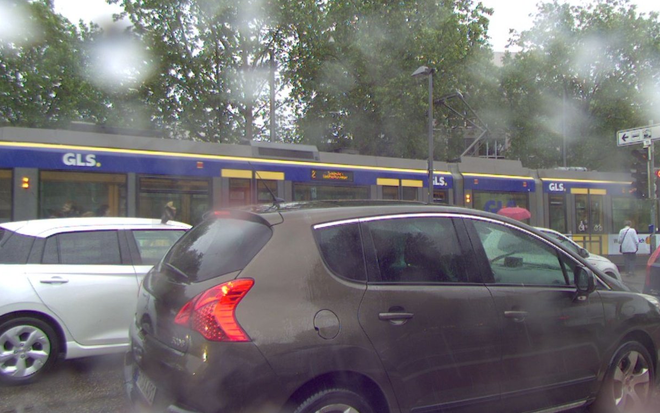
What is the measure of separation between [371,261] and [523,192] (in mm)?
15146

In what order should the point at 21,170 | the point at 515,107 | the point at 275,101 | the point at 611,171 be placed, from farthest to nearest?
the point at 515,107 > the point at 275,101 > the point at 611,171 > the point at 21,170

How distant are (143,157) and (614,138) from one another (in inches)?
549

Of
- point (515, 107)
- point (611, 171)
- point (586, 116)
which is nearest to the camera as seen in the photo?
point (611, 171)

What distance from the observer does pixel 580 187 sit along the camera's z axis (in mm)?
17772

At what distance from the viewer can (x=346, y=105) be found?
36.1 meters

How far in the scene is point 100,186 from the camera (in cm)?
1311

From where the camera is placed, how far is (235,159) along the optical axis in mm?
12297

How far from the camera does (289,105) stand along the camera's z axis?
4304 cm

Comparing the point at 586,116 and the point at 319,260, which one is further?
the point at 586,116

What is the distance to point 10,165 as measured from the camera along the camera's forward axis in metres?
10.1

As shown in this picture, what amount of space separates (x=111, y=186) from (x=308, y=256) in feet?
30.1

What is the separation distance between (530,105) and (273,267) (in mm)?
46266

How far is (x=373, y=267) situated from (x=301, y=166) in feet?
33.8

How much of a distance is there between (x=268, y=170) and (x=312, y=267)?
32.8 ft

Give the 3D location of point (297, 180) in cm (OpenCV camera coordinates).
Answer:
(-77, -61, 1306)

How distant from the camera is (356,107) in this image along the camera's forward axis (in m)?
34.1

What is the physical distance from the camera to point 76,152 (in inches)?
418

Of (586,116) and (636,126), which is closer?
(636,126)

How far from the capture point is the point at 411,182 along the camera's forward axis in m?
14.7

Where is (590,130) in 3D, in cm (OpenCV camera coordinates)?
(2144, -599, 4410)

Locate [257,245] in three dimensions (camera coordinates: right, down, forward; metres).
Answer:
(-0.36, 0.18, 2.69)

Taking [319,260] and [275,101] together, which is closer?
[319,260]
